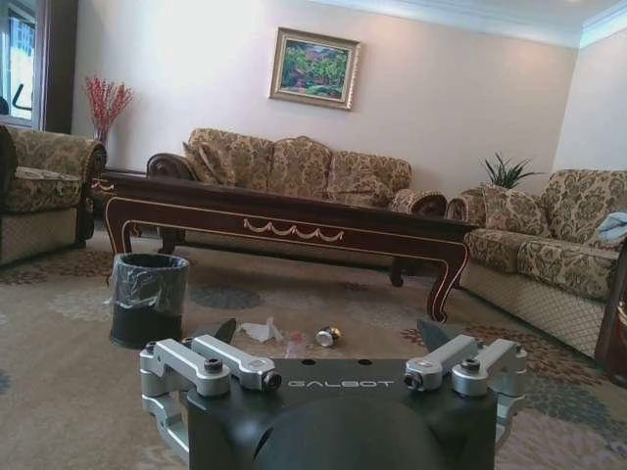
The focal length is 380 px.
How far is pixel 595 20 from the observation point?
11.889 feet

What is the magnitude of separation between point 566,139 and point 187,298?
398.1cm

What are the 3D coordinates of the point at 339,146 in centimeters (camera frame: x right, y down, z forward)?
(30.3, -89.8, 378.1)

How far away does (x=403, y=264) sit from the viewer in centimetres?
253.2

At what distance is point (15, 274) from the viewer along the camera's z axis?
5.614 feet

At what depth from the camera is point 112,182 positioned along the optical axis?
1564 mm

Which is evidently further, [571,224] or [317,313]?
[571,224]

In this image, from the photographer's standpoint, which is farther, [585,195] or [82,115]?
[82,115]

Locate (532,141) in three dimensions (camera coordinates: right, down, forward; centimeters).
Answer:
(229.8, -98.8, 391.1)

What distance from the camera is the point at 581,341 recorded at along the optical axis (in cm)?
161.4

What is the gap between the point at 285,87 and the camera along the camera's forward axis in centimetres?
366.6

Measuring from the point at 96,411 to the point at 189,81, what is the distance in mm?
3375

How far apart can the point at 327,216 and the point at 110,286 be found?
1.034 m

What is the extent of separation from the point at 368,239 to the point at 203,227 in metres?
0.749

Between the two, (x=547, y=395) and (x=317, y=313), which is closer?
(x=547, y=395)

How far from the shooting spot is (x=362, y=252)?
1794 mm

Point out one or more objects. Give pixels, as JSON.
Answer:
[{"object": "clear plastic bottle", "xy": [296, 345]}]

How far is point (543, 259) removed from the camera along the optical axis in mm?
1823
